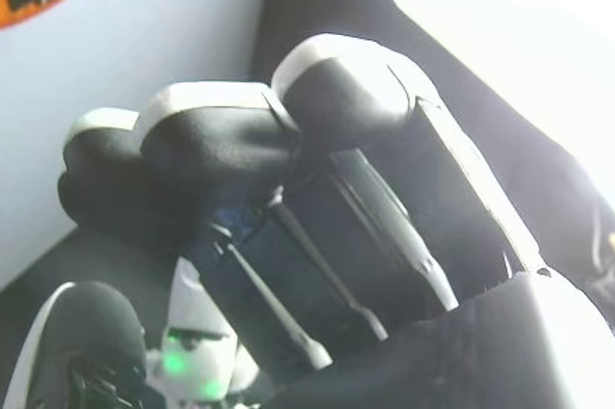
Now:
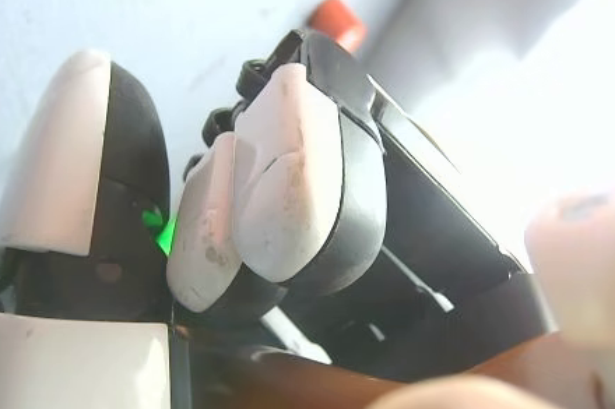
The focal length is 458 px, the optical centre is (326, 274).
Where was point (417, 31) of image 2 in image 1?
out of view
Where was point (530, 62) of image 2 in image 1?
out of view
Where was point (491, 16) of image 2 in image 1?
out of view
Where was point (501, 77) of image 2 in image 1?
out of view
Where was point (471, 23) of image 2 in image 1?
out of view
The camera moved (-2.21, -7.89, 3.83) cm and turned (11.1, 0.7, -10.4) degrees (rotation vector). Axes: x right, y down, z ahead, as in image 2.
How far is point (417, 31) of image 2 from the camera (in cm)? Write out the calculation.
Same point in image 1: out of view, so can't triangulate
Depth ≈ 45.3 cm
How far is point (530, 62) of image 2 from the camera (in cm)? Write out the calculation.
Same point in image 1: out of view, so can't triangulate
Depth ≈ 39.1 cm
